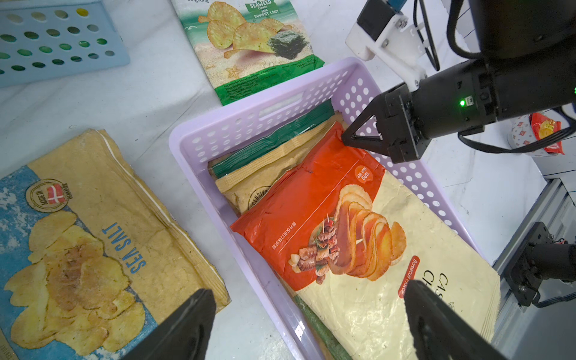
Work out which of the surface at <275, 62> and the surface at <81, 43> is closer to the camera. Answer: The surface at <81, 43>
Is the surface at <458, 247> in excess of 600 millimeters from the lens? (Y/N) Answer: N
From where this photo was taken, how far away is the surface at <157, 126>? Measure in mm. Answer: 241 millimeters
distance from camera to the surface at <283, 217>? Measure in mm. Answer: 205 millimeters
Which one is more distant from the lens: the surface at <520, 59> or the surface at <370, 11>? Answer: The surface at <370, 11>
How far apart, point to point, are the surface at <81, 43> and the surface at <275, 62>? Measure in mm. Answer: 213 millimeters
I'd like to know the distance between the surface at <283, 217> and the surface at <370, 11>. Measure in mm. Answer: 195 millimeters
